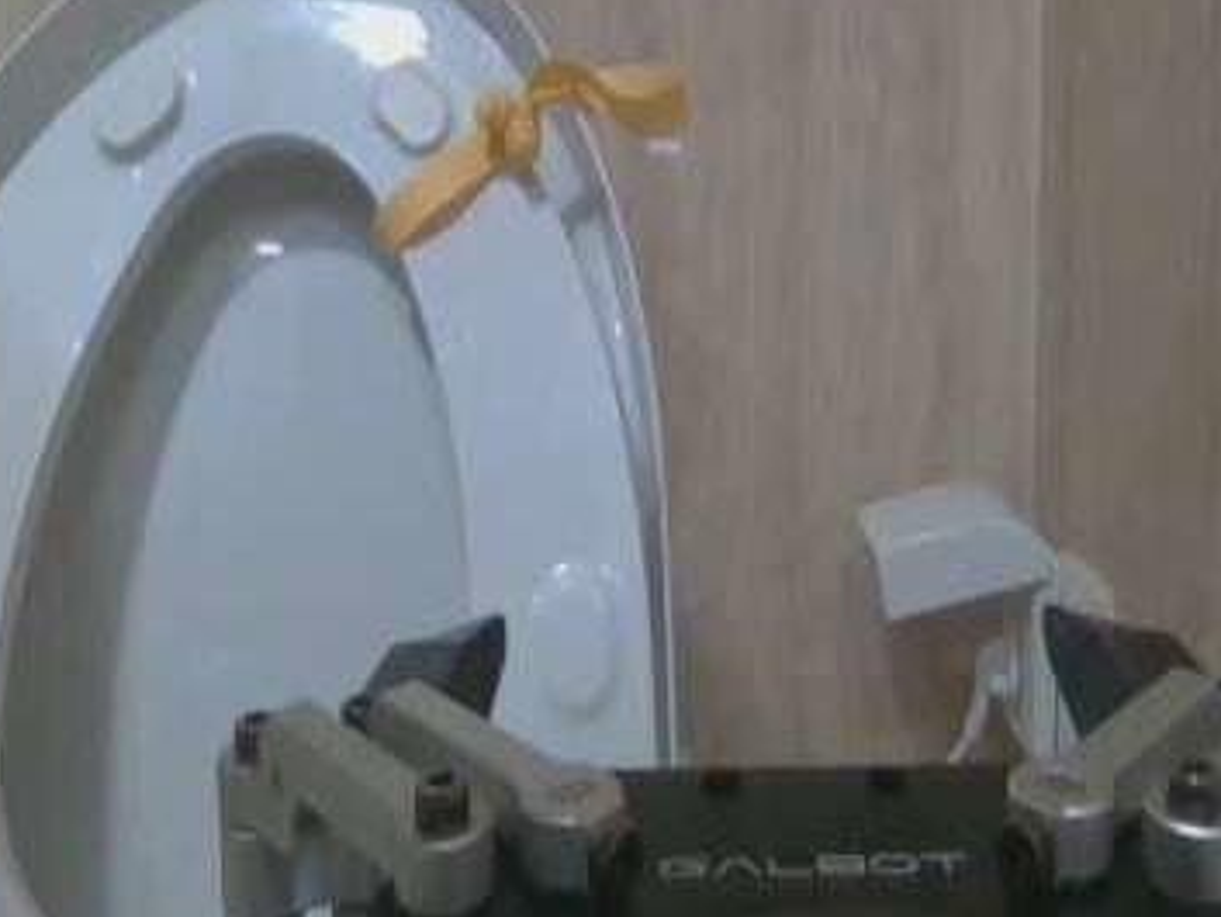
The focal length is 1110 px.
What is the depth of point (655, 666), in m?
0.473
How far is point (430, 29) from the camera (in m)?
0.551
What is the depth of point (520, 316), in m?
0.509
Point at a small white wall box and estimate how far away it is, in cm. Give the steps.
Pixel: (952, 545)
Opposite edges: (876, 563), (1030, 526)
Apparent size = sqrt((1030 - 876)^2 + (563 - 526)^2) = 158 px
Physical size: about 10.7 cm
Distance from the camera = focal length * physical size / apparent size = 1110 * 10.7 / 158 = 75.2 cm
